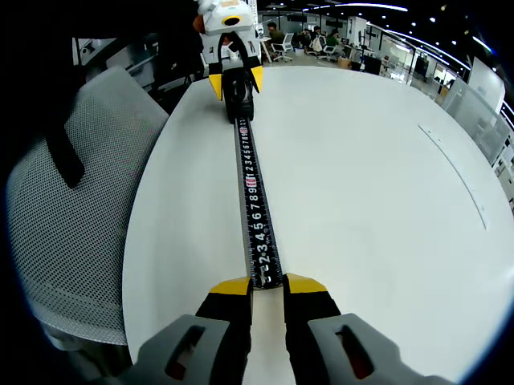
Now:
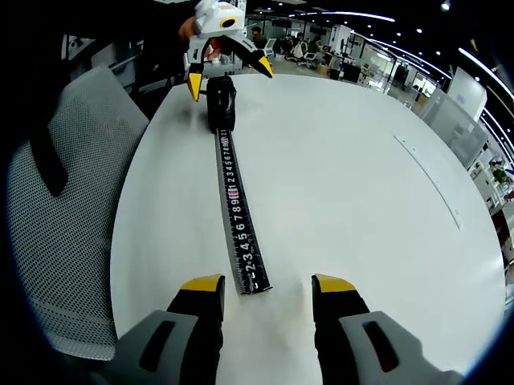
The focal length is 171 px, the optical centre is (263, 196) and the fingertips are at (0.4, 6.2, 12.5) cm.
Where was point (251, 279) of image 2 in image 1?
[263, 272]
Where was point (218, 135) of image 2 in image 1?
[236, 125]
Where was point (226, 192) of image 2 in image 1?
[244, 179]
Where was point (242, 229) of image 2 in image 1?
[258, 219]
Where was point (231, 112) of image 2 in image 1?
[249, 102]
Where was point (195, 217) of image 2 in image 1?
[211, 206]
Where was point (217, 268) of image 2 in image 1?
[230, 259]
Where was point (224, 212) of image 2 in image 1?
[241, 200]
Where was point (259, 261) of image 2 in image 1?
[273, 253]
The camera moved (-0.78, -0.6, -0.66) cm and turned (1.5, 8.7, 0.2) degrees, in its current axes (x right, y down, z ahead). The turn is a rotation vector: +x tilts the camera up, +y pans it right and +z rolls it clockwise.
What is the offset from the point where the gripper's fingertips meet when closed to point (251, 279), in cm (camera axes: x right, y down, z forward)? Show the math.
Same point in image 1: (263, 272)
Lens distortion: too large to triangulate
Depth by eye ≈ 12.6 cm
Right of the camera ≈ -1.0 cm
Down from the camera ≈ 6.7 cm
Offset = (right, down, depth) − fingertips = (-1.0, 6.7, 12.6) − (0.4, 6.2, 12.5) = (-1.4, 0.5, 0.1) cm
Between the fingers? yes
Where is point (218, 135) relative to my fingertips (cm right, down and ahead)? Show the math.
Same point in image 1: (236, 125)
Lens distortion: small
With the camera's turn undone = (236, 125) rotated by (-1.5, -8.7, -0.2) degrees = (209, 128)
Shift in x = 209 − 218 = -9 px, too small to triangulate
Depth by eye ≈ 24.3 cm
Right of the camera ≈ -7.0 cm
Down from the camera ≈ -9.4 cm
Offset = (right, down, depth) − fingertips = (-7.0, -9.4, 24.3) − (0.4, 6.2, 12.5) = (-7.4, -15.6, 11.8) cm
Between the fingers? no
